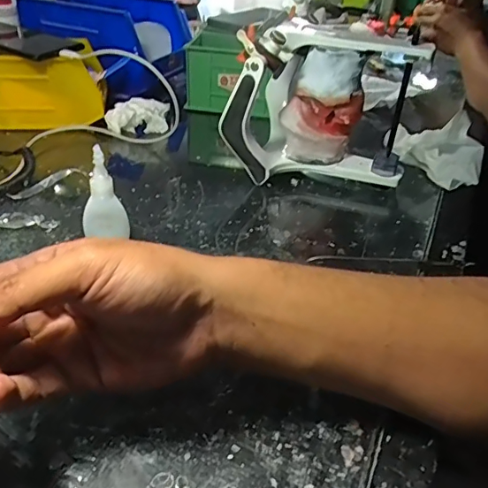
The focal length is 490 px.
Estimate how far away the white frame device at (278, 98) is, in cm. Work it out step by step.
Opposite edges: (244, 47), (433, 47)
Actual size ≈ 20.3 cm
Apparent size = 433 − 244 = 189 px
Distance from the camera = focal length × actual size / apparent size = 490 × 20.3 / 189 = 52.6 cm
